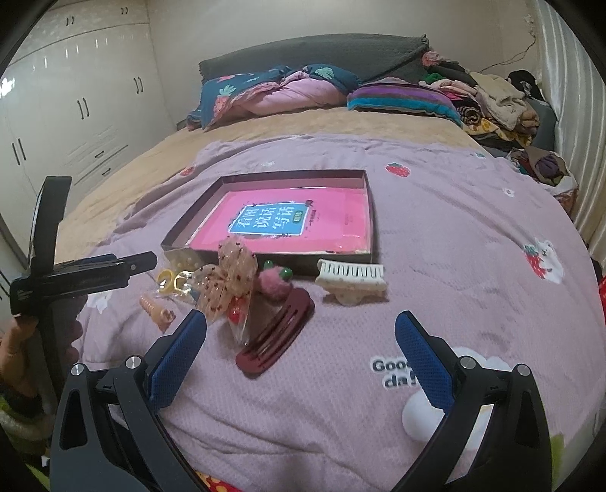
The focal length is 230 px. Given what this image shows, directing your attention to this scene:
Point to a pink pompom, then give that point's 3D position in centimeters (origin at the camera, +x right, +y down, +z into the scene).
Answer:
(275, 282), at (-2.8, 3.7, 25.0)

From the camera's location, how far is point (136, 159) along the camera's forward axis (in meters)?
1.125

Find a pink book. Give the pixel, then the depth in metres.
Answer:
(295, 220), 0.369 metres

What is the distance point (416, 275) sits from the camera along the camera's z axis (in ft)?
0.845

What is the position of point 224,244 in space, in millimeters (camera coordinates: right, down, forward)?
(-87, -5, 254)

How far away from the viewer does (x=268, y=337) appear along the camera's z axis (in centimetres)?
22.6

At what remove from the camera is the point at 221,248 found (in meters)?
0.249

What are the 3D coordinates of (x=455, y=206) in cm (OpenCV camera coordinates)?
(27.4, -7.5, 34.4)

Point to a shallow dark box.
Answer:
(373, 220)

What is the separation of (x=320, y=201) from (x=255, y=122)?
99.3 cm

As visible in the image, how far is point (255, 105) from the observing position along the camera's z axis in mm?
1159

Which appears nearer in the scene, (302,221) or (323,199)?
(302,221)

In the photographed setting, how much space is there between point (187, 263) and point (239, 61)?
226.1 cm

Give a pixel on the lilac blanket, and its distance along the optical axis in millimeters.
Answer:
[455, 265], 256 millimeters

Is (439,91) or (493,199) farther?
(439,91)

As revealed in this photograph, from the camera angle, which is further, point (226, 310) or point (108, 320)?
point (108, 320)

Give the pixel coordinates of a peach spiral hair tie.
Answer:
(157, 310)

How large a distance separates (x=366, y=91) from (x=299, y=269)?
1.174 meters

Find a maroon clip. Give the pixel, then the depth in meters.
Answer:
(277, 341), 0.221 meters

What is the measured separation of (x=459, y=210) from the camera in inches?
13.19

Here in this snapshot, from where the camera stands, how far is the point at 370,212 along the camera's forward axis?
31.7 centimetres

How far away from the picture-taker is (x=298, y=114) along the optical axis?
1.115m

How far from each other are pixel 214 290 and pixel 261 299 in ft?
0.209
